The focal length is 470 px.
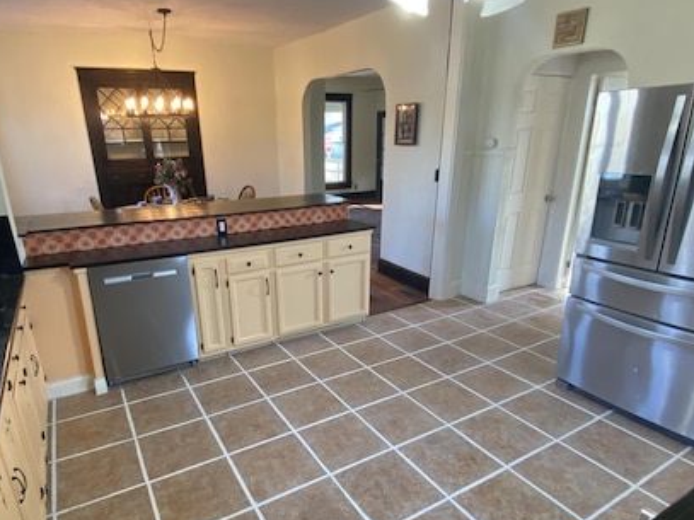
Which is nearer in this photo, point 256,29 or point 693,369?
point 693,369

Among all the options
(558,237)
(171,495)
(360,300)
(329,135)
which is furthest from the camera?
(329,135)

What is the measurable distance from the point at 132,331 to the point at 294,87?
4.67 m

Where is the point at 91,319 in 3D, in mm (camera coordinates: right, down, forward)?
(-1580, 371, 2749)

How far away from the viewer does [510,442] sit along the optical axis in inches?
97.7

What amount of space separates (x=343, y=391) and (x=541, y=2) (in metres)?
3.09

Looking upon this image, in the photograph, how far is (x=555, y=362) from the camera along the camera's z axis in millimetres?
3366

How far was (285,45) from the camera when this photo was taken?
21.6 feet

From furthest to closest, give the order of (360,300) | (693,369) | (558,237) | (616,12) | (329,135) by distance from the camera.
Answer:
1. (329,135)
2. (558,237)
3. (360,300)
4. (616,12)
5. (693,369)

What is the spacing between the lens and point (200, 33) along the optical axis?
18.9 feet

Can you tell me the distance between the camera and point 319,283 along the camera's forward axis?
3.65 m

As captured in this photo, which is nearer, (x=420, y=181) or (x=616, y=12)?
(x=616, y=12)

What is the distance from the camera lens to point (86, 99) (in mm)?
5764

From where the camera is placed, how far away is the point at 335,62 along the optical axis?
18.5 feet

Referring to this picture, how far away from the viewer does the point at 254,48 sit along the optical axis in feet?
22.0

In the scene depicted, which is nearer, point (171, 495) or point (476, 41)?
point (171, 495)

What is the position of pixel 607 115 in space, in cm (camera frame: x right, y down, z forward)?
(135, -75, 265)

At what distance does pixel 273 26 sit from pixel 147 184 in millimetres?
2673

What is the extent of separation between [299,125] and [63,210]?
3333 mm

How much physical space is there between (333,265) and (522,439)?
5.96ft

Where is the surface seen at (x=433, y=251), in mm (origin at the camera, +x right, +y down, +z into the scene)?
(795, -62, 4509)

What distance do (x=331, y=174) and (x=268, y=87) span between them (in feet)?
12.3

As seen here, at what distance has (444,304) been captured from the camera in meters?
4.47
